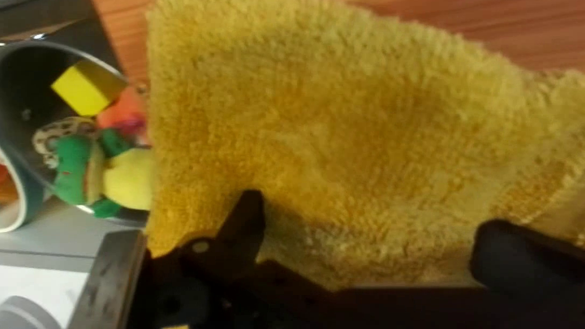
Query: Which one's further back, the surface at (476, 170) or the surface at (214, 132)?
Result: the surface at (214, 132)
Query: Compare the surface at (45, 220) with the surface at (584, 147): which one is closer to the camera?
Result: the surface at (584, 147)
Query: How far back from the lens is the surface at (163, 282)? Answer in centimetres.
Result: around 10.2 centimeters
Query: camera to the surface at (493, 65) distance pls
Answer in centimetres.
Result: around 10.7 centimeters
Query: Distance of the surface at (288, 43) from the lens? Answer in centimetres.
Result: around 12.1 centimeters
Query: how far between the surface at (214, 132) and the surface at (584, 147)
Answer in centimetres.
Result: around 11.4 centimeters
